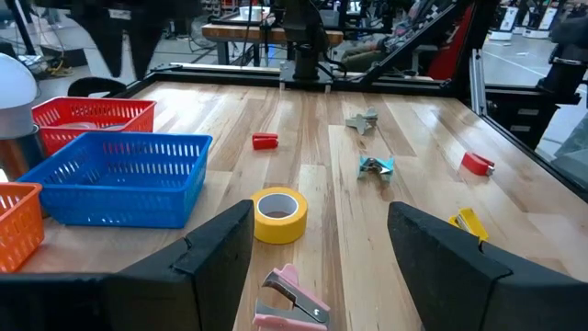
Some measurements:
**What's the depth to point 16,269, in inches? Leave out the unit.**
10.0

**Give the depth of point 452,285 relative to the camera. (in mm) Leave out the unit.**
71

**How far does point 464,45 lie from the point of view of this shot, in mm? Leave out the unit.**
646

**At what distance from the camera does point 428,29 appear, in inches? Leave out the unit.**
26.1

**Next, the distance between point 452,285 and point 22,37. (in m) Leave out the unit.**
4.643

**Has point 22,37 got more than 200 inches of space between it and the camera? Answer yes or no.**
no

